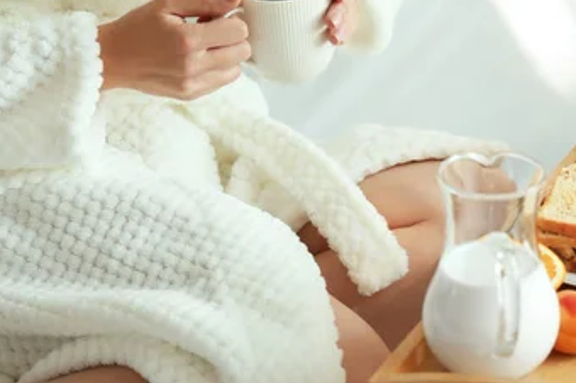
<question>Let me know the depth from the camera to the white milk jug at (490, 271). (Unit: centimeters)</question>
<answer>154.3 centimeters</answer>
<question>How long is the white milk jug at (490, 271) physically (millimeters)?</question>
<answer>164 millimeters</answer>
